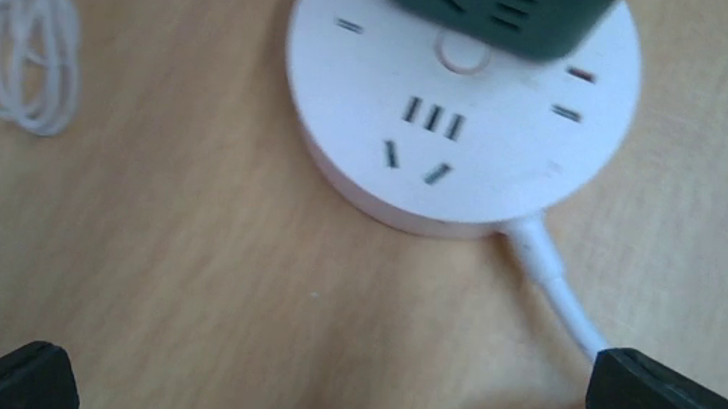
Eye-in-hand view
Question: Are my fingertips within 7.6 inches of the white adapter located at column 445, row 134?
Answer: yes

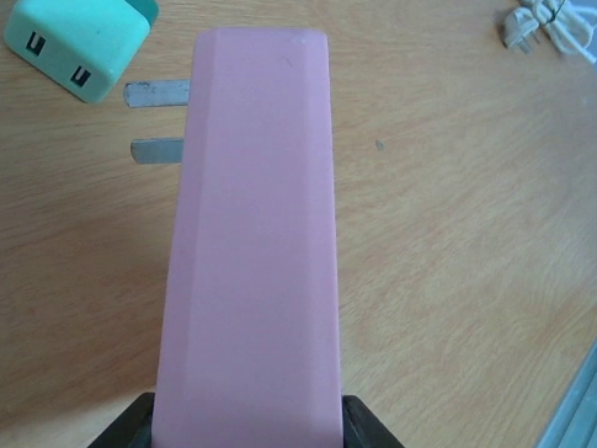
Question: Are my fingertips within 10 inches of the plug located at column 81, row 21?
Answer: yes

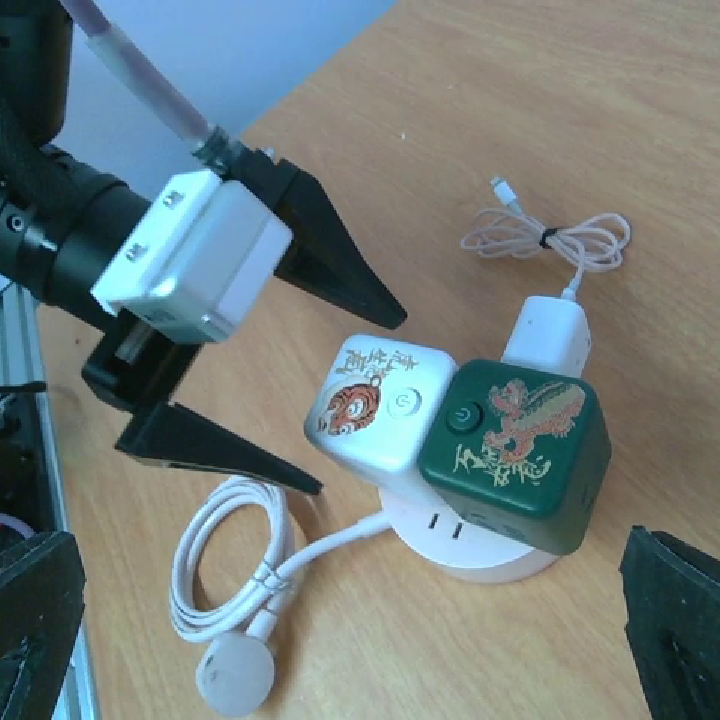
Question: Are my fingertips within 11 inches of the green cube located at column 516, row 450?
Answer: yes

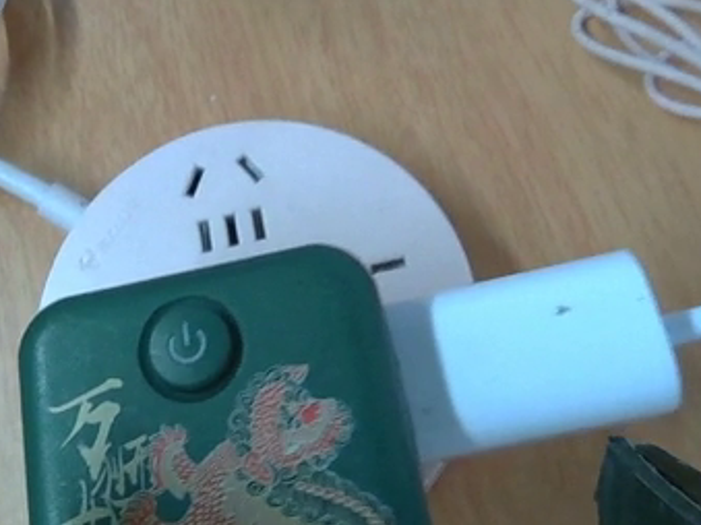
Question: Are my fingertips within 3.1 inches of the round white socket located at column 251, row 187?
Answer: no

